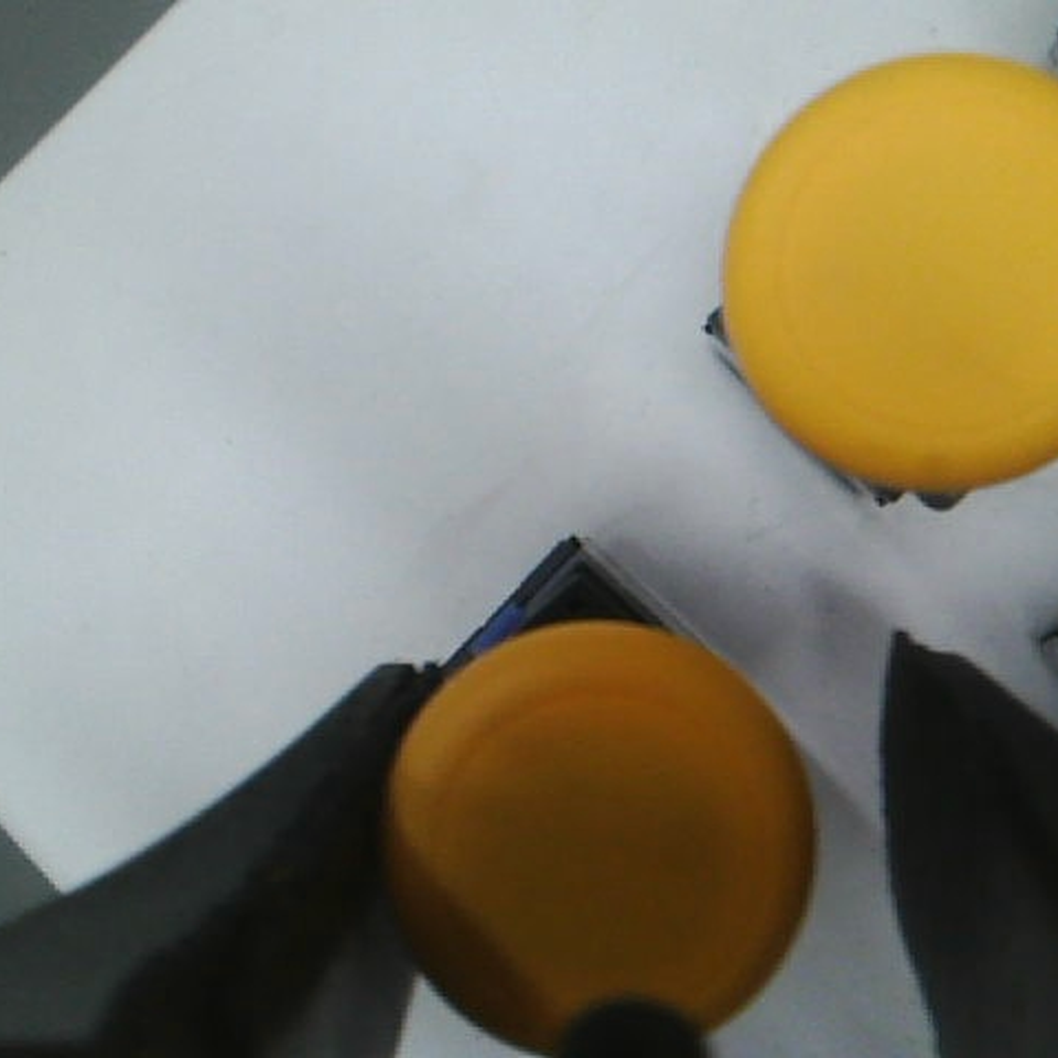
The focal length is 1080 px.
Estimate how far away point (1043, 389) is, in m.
0.09
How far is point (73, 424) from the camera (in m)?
0.18
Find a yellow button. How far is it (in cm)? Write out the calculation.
Location: (946, 263)
Edge pixels: (944, 56), (944, 490)
Apparent size = 490 - 56 = 434 px
Actual size ~ 3.7 cm
Distance from the camera = focal length * actual size / apparent size = 1080 * 3.7 / 434 = 9.2 cm
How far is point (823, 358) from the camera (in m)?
0.09
